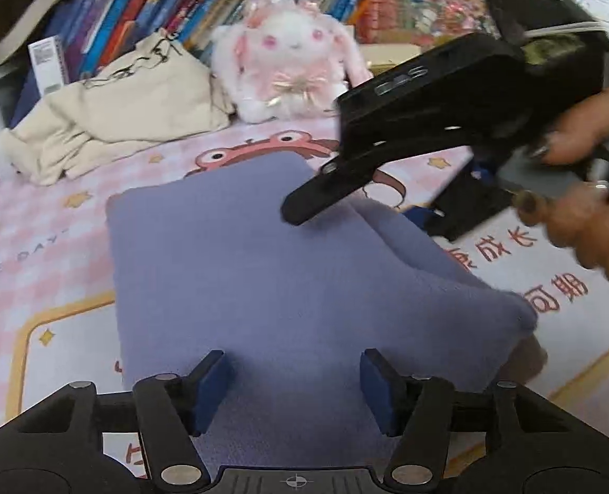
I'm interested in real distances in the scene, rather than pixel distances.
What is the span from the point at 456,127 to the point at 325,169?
0.208 feet

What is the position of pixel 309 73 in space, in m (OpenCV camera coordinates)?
(0.007, -0.226, 0.478)

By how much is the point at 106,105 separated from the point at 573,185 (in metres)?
0.529

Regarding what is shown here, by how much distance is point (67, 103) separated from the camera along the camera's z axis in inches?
17.29

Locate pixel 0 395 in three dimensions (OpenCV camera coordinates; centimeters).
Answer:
(-20.5, 9.8, 19.3)

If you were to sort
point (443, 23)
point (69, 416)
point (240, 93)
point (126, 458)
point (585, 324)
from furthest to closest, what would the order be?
point (443, 23)
point (240, 93)
point (585, 324)
point (126, 458)
point (69, 416)

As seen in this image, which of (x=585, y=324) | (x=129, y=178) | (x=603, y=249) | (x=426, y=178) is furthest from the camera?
(x=129, y=178)

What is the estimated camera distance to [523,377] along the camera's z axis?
0.193 m

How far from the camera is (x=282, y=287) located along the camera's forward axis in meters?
0.174

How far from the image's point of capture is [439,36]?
619mm

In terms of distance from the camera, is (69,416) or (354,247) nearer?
(69,416)

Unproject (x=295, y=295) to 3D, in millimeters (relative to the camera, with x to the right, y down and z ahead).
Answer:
(-4, 21, 170)

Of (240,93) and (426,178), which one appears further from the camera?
(240,93)

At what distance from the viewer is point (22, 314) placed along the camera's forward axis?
25.2 cm

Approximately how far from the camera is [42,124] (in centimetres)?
43.4

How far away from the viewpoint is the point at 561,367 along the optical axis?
0.194 meters

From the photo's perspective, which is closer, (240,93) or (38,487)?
(38,487)

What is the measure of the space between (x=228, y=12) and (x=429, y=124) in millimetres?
525

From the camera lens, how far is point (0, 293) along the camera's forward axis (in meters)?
0.273

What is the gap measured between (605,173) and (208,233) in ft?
0.632

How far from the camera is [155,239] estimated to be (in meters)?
0.202

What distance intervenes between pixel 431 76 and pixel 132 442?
8.68 inches

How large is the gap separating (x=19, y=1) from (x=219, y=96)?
1.602ft
